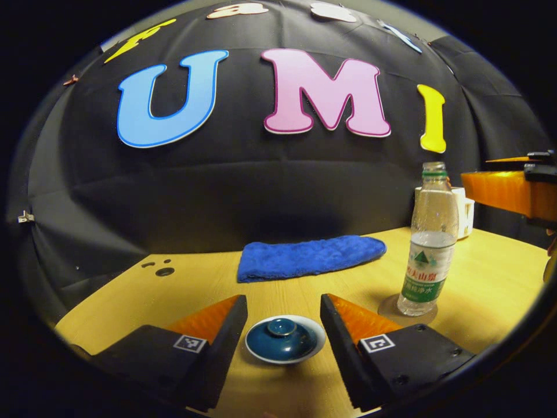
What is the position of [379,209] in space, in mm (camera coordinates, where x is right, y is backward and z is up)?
(303, -498, 1)

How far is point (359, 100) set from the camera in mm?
372

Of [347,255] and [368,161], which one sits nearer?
[347,255]

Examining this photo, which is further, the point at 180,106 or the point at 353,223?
the point at 353,223

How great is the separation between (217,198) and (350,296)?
37.8 cm

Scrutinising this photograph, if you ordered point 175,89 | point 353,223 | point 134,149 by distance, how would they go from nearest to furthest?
point 175,89
point 134,149
point 353,223

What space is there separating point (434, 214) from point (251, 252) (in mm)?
401

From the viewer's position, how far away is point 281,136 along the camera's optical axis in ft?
1.301

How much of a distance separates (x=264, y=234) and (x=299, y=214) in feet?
0.363

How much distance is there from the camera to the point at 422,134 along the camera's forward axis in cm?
41.2

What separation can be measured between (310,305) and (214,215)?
1.089 ft

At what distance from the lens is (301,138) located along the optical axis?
0.403 meters

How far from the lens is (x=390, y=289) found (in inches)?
10.19

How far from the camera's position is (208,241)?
0.493 metres

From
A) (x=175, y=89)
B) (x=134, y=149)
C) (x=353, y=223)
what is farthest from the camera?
(x=353, y=223)

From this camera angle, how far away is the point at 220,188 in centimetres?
42.6

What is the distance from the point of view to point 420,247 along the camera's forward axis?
0.159 m

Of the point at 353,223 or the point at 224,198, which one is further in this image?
the point at 353,223

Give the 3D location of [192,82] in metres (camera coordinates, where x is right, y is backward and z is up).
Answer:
(-0.209, -0.314, 0.353)

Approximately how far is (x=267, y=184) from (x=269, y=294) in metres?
0.276

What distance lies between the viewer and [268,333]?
0.449ft

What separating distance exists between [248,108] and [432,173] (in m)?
0.388

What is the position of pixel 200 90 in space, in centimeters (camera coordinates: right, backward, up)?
(-18.4, -32.6, 32.1)
